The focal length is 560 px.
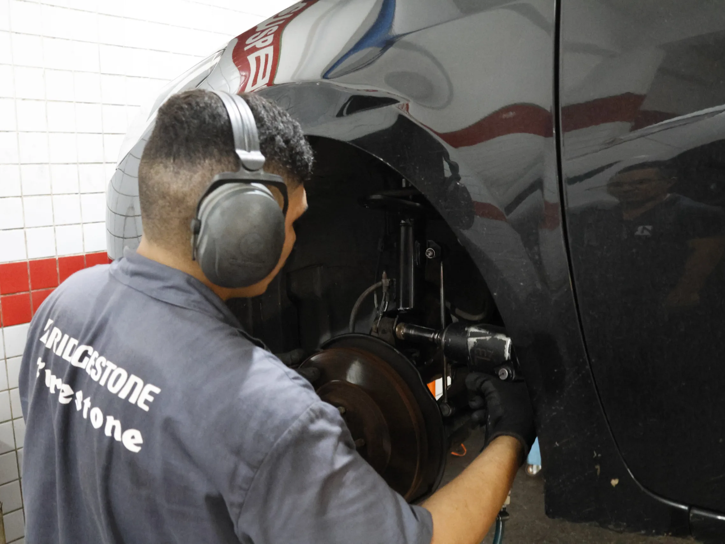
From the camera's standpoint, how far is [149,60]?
228cm

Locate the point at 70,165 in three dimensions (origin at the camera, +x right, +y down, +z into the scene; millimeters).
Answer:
(-1106, -402, 2082)

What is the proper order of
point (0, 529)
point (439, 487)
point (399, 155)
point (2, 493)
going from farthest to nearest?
point (2, 493)
point (0, 529)
point (439, 487)
point (399, 155)

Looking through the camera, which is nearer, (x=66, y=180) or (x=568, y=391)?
(x=568, y=391)

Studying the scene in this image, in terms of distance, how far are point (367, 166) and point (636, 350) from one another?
0.67 m

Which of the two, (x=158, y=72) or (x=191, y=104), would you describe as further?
(x=158, y=72)

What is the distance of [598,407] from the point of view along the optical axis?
0.69 metres

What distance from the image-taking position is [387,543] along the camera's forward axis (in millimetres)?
600

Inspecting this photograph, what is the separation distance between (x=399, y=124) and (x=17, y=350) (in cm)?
188

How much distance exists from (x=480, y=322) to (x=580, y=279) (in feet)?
1.53

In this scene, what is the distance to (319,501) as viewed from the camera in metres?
0.57

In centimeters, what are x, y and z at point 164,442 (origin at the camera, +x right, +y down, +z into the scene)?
(-22, 19, 61)

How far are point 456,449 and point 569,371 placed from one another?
813 millimetres

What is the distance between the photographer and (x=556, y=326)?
0.70 m

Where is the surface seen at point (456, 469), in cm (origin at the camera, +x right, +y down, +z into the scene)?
(25, 53, 150)

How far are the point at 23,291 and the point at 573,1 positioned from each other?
80.8 inches

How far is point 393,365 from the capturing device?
1.11 metres

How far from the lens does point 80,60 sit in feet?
6.78

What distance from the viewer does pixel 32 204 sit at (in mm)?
2000

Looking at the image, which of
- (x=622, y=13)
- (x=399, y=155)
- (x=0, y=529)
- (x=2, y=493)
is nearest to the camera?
(x=622, y=13)

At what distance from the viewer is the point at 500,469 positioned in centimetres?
82

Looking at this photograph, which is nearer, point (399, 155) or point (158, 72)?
point (399, 155)

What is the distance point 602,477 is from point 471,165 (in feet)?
1.39
